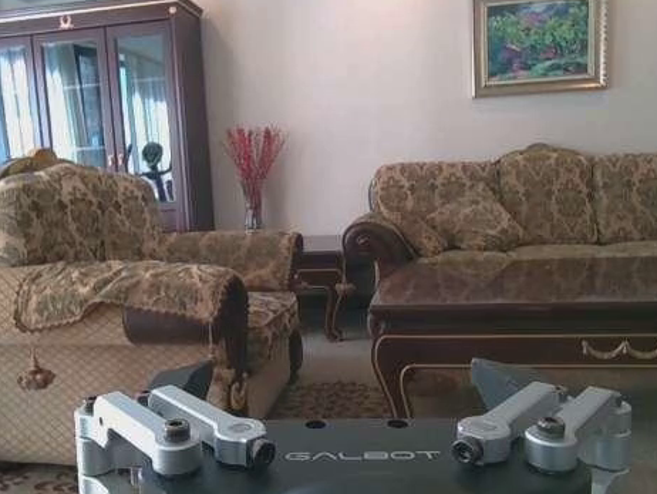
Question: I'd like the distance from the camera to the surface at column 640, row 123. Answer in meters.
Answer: It's roughly 3.47 m from the lens.

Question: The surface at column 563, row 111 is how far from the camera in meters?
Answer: 3.53 m from the camera.

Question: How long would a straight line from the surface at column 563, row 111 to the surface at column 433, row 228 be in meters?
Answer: My estimate is 1.21 m.

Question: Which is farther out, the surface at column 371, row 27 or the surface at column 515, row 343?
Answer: Farther: the surface at column 371, row 27

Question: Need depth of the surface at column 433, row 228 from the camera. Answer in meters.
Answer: 3.19 m or so.

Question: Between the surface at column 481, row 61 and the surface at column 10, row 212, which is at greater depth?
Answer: The farther one is the surface at column 481, row 61.

